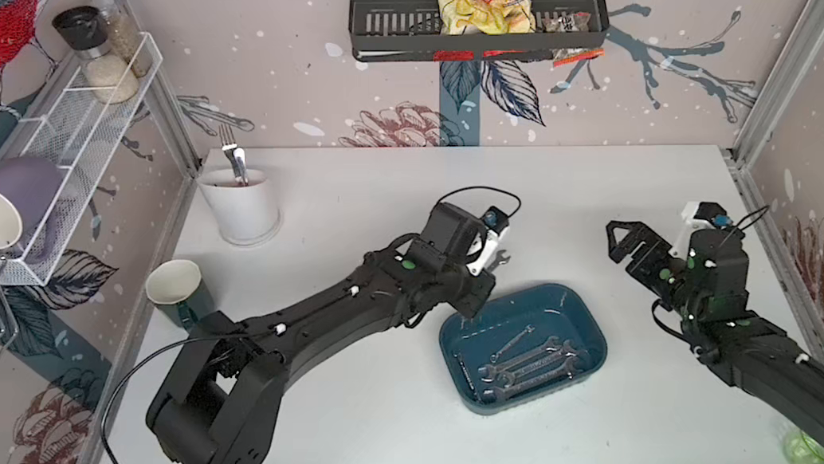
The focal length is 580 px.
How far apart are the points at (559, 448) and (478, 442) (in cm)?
11.9
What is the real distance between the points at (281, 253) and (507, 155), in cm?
51.7
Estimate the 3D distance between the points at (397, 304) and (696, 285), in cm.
36.3
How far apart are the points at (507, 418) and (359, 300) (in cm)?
41.3
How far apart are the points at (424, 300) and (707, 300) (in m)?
0.330
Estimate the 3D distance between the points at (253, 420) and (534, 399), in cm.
53.0
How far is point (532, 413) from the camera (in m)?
0.883
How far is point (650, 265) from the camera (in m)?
0.790
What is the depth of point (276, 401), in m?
0.472
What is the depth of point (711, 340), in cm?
65.4
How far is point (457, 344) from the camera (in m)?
0.949
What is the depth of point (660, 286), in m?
0.771
